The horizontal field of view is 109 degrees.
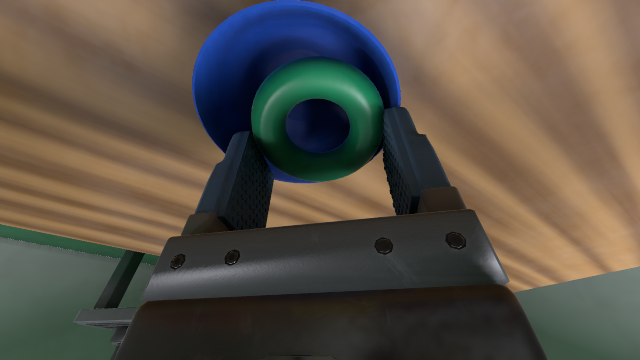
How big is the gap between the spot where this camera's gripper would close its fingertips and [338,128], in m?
0.031

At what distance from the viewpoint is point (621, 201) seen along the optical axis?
0.775 ft

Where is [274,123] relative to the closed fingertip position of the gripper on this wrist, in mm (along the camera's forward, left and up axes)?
(-17, 23, 9)

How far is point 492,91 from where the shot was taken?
0.477ft

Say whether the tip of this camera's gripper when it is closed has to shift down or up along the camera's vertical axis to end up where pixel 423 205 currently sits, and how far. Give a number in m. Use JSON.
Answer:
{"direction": "down", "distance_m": 0.027}

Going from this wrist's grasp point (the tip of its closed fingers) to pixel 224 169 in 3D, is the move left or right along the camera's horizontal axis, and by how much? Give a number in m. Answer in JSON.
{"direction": "left", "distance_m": 0.043}

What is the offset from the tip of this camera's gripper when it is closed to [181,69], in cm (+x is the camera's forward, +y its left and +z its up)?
(0.6, 8.2, 4.6)

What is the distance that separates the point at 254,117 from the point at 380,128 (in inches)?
2.45

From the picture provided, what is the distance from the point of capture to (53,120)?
163 millimetres

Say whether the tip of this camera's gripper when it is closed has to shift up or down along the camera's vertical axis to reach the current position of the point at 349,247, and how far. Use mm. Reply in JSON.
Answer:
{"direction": "down", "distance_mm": 37}

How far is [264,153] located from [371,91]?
63mm

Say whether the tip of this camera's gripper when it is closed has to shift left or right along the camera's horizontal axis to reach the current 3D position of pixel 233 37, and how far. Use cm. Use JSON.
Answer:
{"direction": "left", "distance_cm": 3.9}

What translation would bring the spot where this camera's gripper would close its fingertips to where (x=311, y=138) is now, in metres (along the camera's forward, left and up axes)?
(0.030, 0.007, 0.010)

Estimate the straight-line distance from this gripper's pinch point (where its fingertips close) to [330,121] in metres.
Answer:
0.031

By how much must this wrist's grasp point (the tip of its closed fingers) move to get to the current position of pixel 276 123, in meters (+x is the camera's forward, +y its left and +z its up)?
(-0.016, 0.022, 0.009)

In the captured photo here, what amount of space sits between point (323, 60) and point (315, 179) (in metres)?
0.063

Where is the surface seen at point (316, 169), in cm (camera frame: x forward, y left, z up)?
(13.2, 0.2, 0.6)

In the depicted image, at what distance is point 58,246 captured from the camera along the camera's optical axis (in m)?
2.311

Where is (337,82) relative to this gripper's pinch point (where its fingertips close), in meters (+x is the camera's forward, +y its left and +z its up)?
(-0.031, -0.007, 0.023)

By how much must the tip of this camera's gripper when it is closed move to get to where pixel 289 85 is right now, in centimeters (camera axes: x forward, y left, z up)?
(-3.0, 1.4, 2.3)
